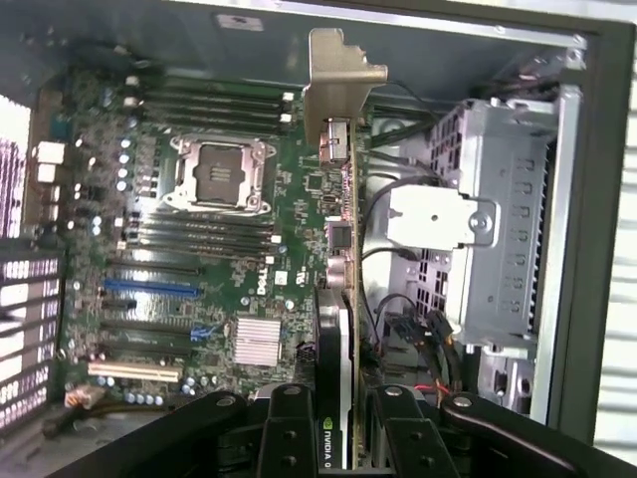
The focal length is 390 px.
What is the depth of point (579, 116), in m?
0.242
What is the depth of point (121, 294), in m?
0.382
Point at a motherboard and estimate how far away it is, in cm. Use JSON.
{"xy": [202, 203], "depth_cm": 37.9}
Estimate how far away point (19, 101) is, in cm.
32.9
